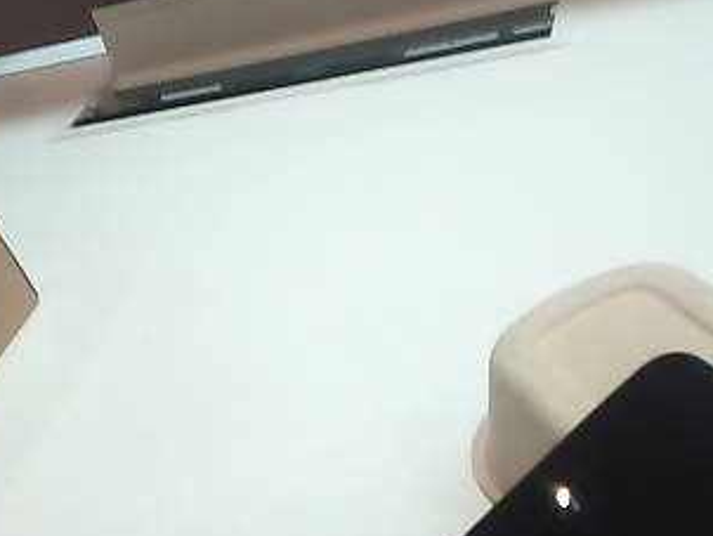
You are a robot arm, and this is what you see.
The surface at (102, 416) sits 19.8 inches from the camera.
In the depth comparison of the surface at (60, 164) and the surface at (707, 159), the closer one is the surface at (707, 159).
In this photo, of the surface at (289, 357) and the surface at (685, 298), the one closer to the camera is the surface at (685, 298).
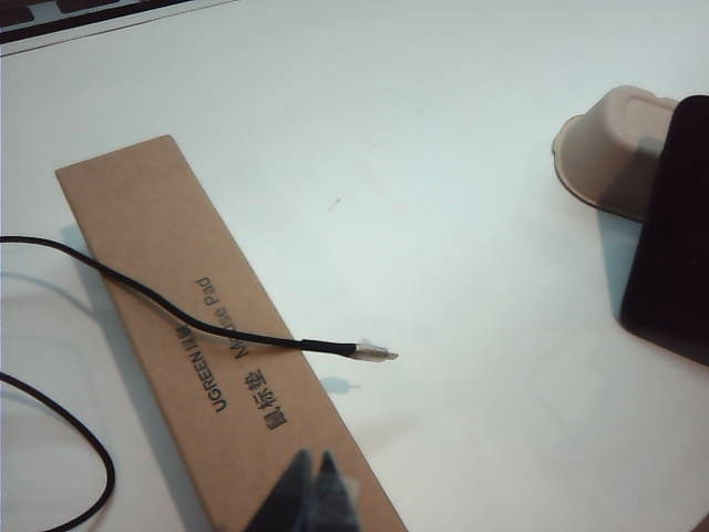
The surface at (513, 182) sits 16.2 inches from the camera.
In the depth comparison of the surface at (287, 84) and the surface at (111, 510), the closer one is the surface at (111, 510).
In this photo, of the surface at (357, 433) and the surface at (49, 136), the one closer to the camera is the surface at (357, 433).
